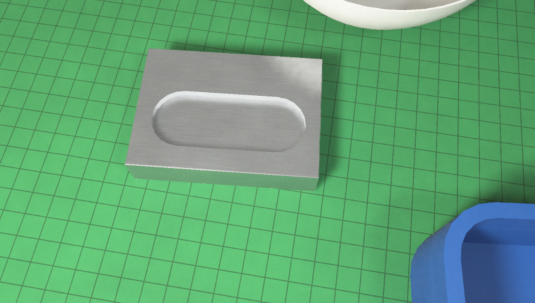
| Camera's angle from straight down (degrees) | 23 |
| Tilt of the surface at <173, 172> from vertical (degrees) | 0 |
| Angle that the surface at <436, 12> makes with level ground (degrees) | 80 |
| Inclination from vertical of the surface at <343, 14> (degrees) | 21 |
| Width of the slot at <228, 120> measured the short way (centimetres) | 4 |
